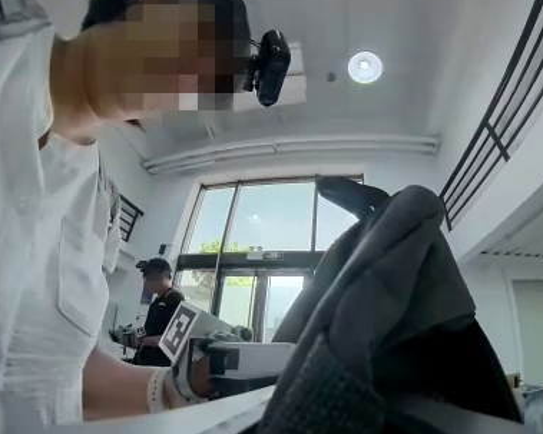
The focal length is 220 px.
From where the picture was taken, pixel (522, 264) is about 1.98 meters away.
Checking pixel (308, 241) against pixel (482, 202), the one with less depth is pixel (482, 202).
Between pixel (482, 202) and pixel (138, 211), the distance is 5.92 meters.
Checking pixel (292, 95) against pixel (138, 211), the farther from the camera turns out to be pixel (138, 211).
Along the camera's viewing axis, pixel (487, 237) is 1.62 meters out.
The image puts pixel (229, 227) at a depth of 4.30 meters.
